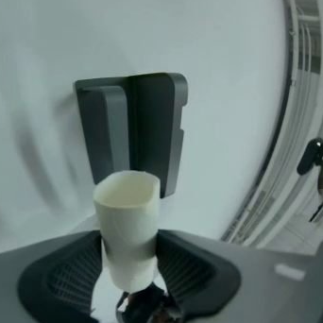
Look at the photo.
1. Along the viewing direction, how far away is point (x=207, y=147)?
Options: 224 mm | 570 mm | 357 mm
357 mm
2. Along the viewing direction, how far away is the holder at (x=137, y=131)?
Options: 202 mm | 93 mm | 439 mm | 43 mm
202 mm
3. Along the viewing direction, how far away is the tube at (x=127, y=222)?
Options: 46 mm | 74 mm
74 mm
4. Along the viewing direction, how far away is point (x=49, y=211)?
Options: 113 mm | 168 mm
168 mm
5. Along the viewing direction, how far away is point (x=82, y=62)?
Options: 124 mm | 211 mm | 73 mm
124 mm
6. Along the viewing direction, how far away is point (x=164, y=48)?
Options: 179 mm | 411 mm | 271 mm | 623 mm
179 mm
